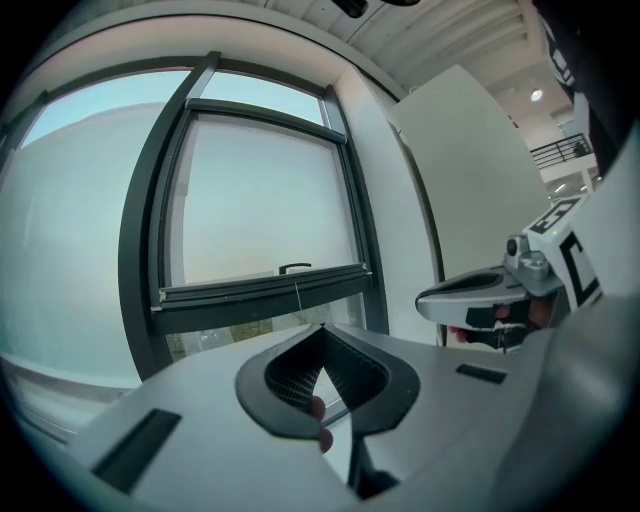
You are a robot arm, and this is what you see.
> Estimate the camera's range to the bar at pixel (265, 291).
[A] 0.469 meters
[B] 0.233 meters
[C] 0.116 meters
[A]
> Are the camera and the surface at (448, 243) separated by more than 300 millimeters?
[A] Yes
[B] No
[A]
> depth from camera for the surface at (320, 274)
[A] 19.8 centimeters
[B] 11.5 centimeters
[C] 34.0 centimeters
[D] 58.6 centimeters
[D]
